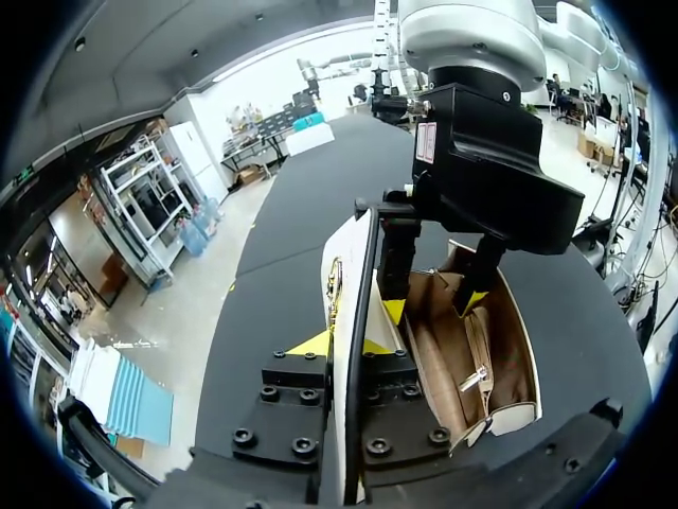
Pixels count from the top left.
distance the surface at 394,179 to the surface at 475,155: 22 inches
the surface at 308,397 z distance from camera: 3 inches
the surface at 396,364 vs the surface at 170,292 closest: The surface at 396,364
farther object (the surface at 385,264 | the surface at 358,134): The surface at 358,134
